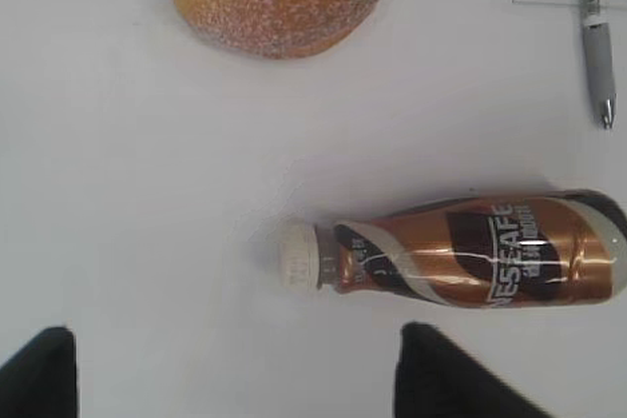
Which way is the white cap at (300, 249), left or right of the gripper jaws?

right

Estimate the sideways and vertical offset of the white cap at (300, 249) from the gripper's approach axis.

34 mm to the right and 64 mm down

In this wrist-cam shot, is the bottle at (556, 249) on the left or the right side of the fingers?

right

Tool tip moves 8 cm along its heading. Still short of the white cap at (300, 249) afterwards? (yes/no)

yes

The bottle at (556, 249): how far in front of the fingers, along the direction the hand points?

roughly 177 mm

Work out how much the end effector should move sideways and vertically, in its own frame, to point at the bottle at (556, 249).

150 mm to the right and 58 mm down

